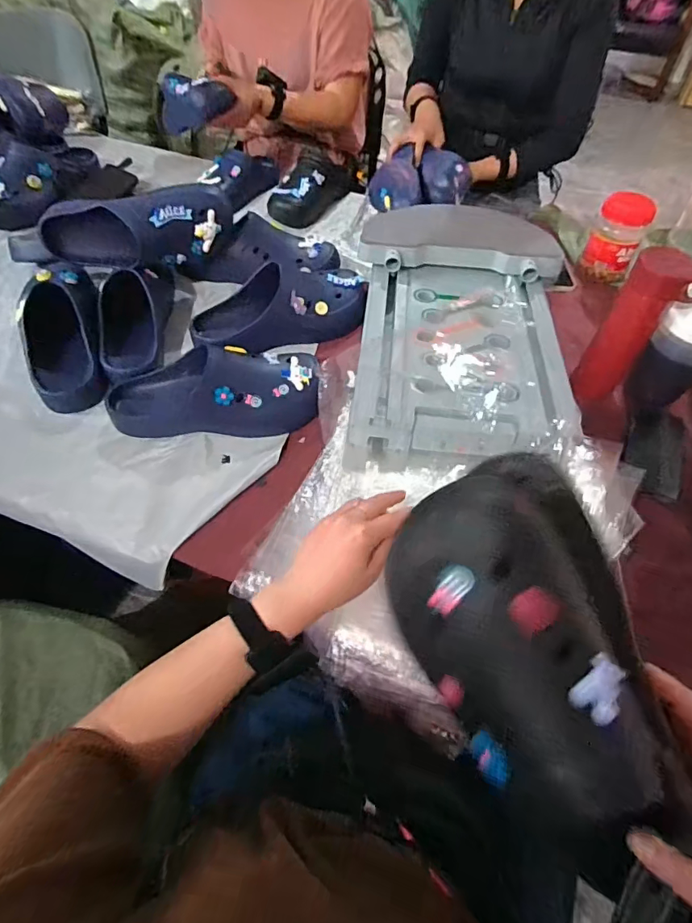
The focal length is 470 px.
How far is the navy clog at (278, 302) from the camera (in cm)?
77.1
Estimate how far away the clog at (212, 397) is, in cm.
64.9
